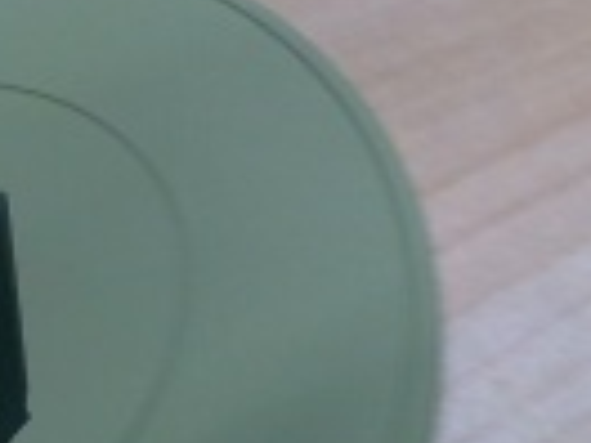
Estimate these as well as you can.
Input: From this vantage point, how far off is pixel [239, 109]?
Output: The depth is 6.7in.
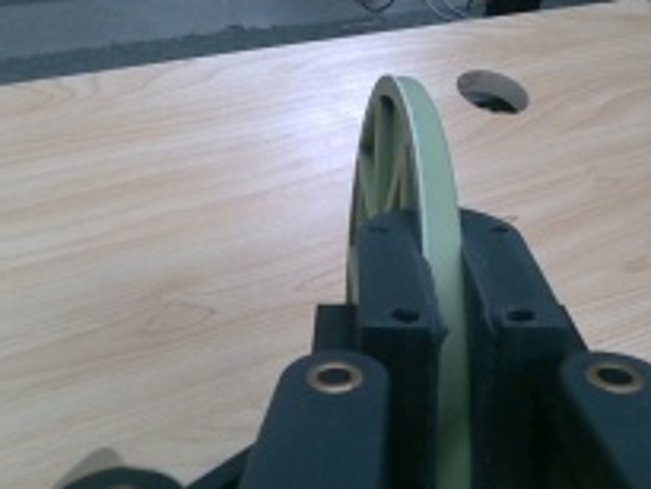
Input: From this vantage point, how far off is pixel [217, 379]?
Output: The depth is 10.9in.
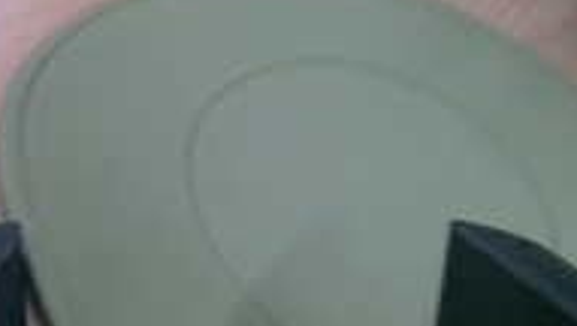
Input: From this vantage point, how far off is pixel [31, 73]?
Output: The depth is 5.0in.
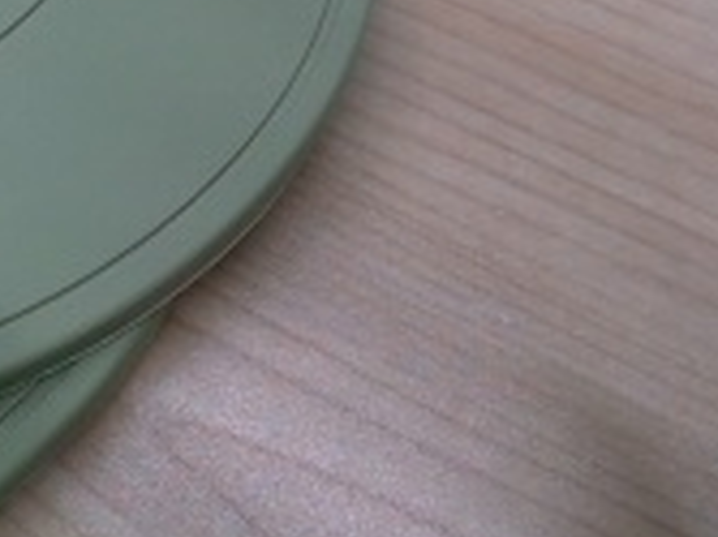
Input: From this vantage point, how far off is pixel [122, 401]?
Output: The depth is 4.4in.
